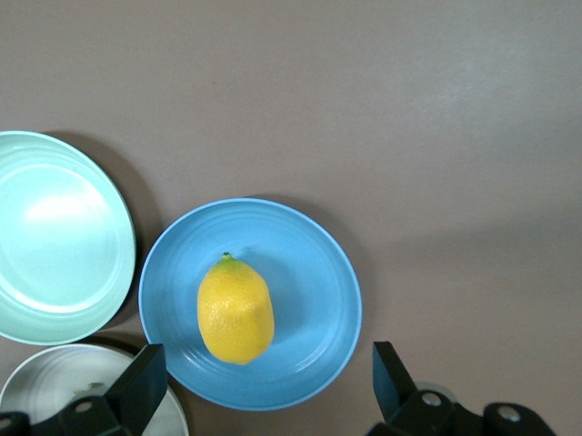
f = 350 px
1. The blue plate @ (x=309, y=272) is the destination. Which way should the bare mint-green plate @ (x=55, y=236) be pushed: left or right?
right
2. gripper goes 200 millimeters forward, fingertips past the yellow lemon?
yes
3. In the image, should the yellow lemon move up or down to reach the bare mint-green plate @ (x=55, y=236)?
up
4. Which side of the image would the bare mint-green plate @ (x=55, y=236) move toward on its way to the yellow lemon, the left or the right?
right
